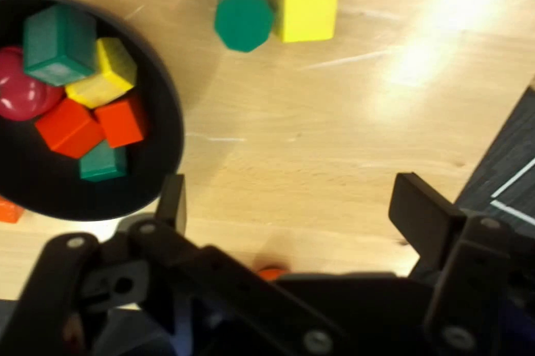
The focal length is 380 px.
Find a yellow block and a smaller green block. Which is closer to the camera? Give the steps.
Yellow block: at (103, 76), depth ≈ 26.2 cm
Smaller green block: at (102, 163), depth ≈ 31.1 cm
Compare the depths: 26.2 < 31.1
Answer: yellow block
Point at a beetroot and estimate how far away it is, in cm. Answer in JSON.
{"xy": [13, 89], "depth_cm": 25.3}
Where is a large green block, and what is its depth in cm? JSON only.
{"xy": [60, 47], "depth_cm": 23.6}
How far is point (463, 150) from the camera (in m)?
0.34
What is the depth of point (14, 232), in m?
0.41
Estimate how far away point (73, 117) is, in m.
0.28
